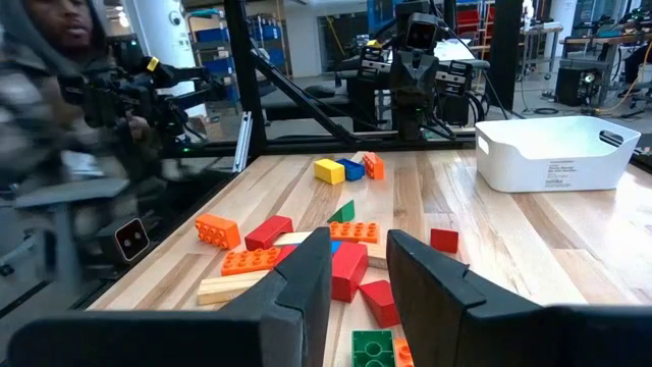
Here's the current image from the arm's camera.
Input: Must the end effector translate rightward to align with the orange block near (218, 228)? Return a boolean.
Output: false
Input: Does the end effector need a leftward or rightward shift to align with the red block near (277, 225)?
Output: left
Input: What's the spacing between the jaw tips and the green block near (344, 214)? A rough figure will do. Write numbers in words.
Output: three hundred fifty-one millimetres
